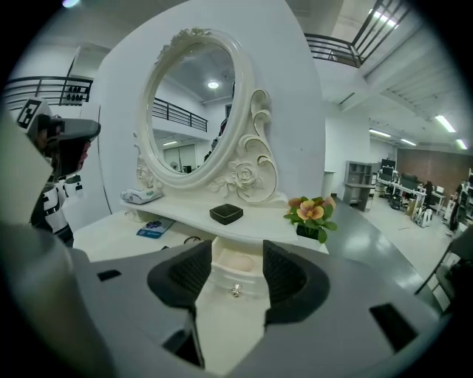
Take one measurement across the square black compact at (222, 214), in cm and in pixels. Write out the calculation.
Physical span ≈ 8.0 cm
Edge pixels: (210, 214), (242, 214)
Span in the image = 242 - 210 = 32 px
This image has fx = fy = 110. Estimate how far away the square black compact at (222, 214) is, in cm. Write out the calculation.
Distance from the camera = focal length * physical span / span in the image = 110 * 8.0 / 32 = 27.5 cm
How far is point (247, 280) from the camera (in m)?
0.139
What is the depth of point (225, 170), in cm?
32.6
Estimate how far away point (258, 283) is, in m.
0.137
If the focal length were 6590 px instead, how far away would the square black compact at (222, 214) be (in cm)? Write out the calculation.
Distance from the camera = focal length * physical span / span in the image = 6590 * 8.0 / 32 = 1647.5 cm
